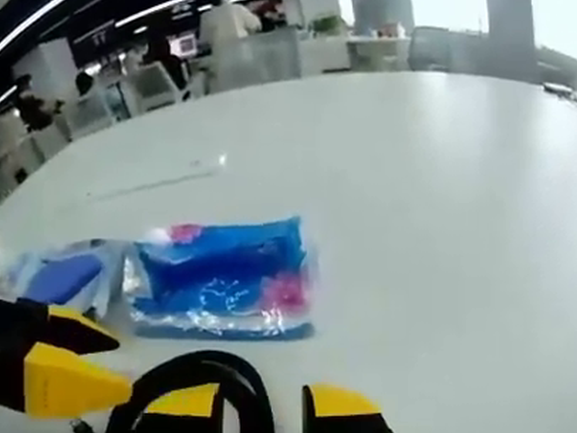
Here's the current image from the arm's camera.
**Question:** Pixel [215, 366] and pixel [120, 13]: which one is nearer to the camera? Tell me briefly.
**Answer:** pixel [215, 366]

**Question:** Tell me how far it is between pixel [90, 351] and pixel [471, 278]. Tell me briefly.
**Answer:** roughly 25.4 centimetres

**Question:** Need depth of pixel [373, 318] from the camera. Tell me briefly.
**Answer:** The depth is 16.9 centimetres.

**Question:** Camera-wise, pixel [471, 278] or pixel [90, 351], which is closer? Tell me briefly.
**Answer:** Closer: pixel [90, 351]

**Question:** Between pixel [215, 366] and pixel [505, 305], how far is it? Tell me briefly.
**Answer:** Approximately 18.9 centimetres.

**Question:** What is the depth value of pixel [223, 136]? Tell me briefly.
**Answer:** Roughly 48.8 centimetres.

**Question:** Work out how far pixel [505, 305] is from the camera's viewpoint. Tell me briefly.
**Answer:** Roughly 15.5 centimetres from the viewpoint.

